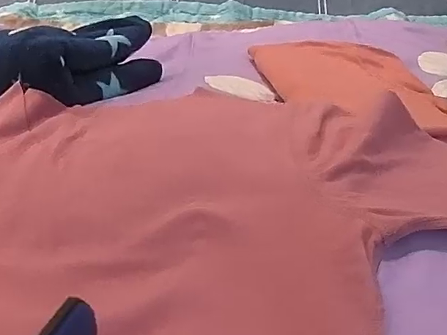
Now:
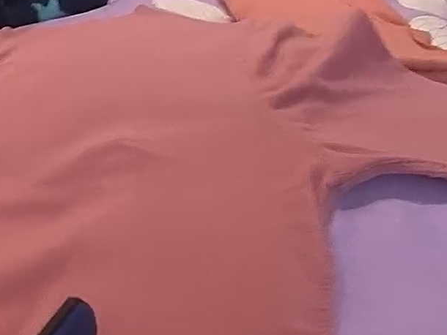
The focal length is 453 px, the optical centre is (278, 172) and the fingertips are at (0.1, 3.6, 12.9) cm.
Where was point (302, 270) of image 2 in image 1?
[356, 309]
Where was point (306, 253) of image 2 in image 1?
[360, 295]
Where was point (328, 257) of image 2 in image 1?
[378, 296]
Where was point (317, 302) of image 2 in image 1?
[371, 330]
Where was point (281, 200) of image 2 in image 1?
[337, 256]
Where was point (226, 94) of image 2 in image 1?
[285, 171]
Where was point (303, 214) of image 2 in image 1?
[357, 266]
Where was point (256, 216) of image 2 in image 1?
[321, 268]
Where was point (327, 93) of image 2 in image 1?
[368, 166]
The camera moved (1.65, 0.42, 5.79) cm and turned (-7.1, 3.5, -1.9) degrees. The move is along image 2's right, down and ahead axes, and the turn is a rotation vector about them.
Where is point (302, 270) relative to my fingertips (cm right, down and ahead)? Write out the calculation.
Same point in image 1: (356, 309)
Lens distortion: too large to triangulate
Depth ≈ 17.5 cm
Right of the camera = (x - centre x) · depth / focal length = (302 - 278) · 17.5 / 453 = 0.9 cm
Down from the camera = (y - centre y) · depth / focal length = (270 - 172) · 17.5 / 453 = 3.8 cm
Offset = (right, down, depth) - fingertips = (0.9, 3.8, 17.5) - (0.1, 3.6, 12.9) = (0.8, 0.2, 4.6) cm
Would the fingertips close on that exact spot? no
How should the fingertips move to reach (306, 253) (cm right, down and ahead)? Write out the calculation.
Same point in image 1: (360, 295)
Lens distortion: too large to triangulate
Depth ≈ 18.1 cm
Right of the camera = (x - centre x) · depth / focal length = (306 - 278) · 18.1 / 453 = 1.1 cm
Down from the camera = (y - centre y) · depth / focal length = (253 - 172) · 18.1 / 453 = 3.2 cm
Offset = (right, down, depth) - fingertips = (1.1, 3.2, 18.1) - (0.1, 3.6, 12.9) = (1.0, -0.4, 5.2) cm
Would the fingertips close on that exact spot? no
